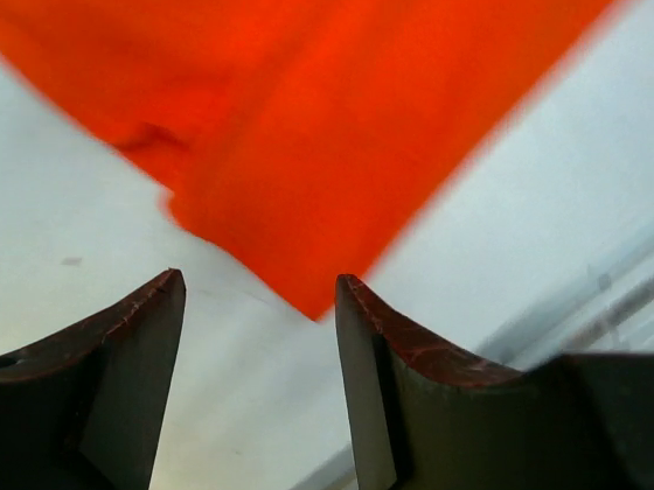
The orange cloth at (301,88) appears at a camera distance of 0.21 m.
To reach the orange cloth at (301,88), the hand has to go right.
